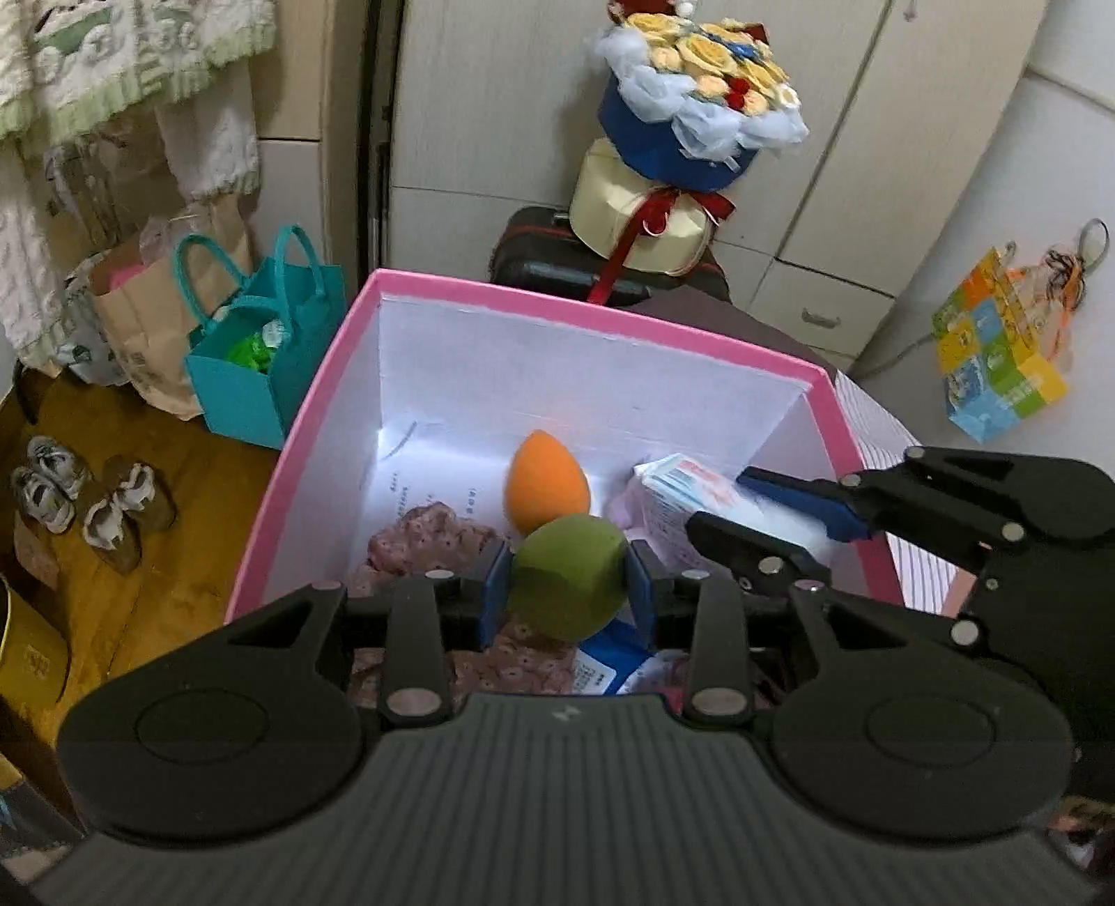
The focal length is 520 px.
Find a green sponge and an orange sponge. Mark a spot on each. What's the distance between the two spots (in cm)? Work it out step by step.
Green sponge: at (568, 586), depth ~ 14.6 cm
Orange sponge: at (548, 488), depth ~ 23.7 cm
Gap in the image plane ~ 2.1 cm
Depth gap = 23.7 - 14.6 = 9.1 cm
Total distance = sqrt(gap in the image plane**2 + depth gap**2) = sqrt(2.1**2 + 9.1**2) = 9.3 cm
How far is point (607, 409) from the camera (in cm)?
24.8
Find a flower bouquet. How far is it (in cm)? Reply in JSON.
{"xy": [697, 91], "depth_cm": 44.1}
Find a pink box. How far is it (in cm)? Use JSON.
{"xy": [600, 321], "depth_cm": 20.9}
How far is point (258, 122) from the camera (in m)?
0.74
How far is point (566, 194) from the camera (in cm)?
80.4
